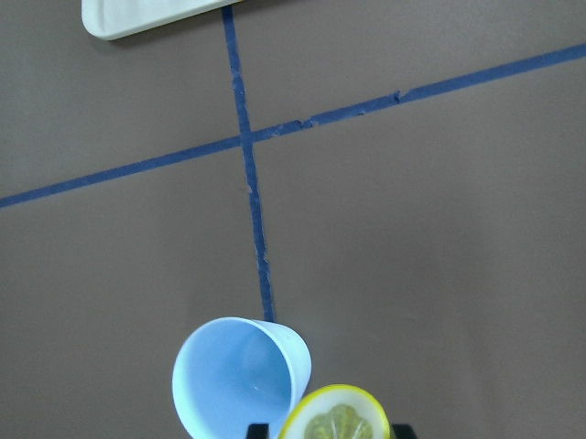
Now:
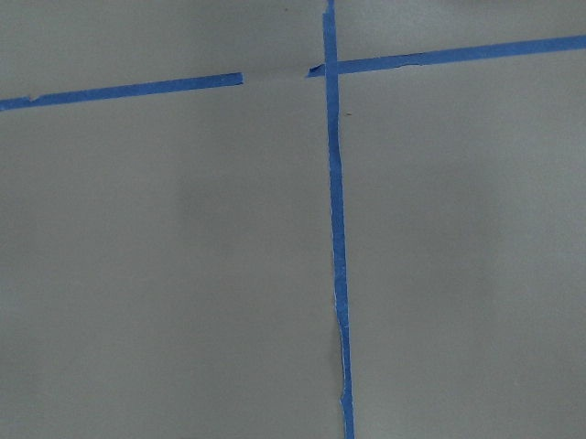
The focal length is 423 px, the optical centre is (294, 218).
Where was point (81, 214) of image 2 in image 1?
[493, 213]
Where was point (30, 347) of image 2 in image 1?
[449, 388]
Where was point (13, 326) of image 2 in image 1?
[419, 363]
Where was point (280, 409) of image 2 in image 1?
out of view
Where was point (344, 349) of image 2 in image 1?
out of view
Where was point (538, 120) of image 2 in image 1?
out of view
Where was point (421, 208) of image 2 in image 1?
out of view
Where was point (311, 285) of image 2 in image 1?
out of view
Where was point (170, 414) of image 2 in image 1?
out of view
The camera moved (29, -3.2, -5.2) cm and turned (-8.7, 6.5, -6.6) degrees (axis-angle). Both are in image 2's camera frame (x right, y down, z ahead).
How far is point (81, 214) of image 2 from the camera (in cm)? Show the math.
Same point in image 1: (493, 213)
Lens distortion: small
Without the rotation = (493, 213) rotated by (8.7, -6.5, 6.6) degrees = (442, 169)
Disparity in x = 442 - 81 = 361 px
Pixels from centre = 442 - 294 = 148 px
Depth = (focal length * move right - pixels from centre * move ahead) / disparity = (423 * 29 - 148 * (-5.2)) / 361 = (12267 - (-769.6)) / 361 = 13036.6 / 361 = 36.1 cm
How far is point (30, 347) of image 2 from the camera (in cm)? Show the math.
Same point in image 1: (449, 388)
Lens distortion: small
Without the rotation = (449, 388) rotated by (8.7, -6.5, 6.6) degrees = (375, 326)
Disparity in x = 375 - 30 = 345 px
Pixels from centre = 375 - 294 = 81 px
Depth = (focal length * move right - pixels from centre * move ahead) / disparity = (423 * 29 - 81 * (-5.2)) / 345 = (12267 - (-421.2)) / 345 = 12688.2 / 345 = 36.8 cm
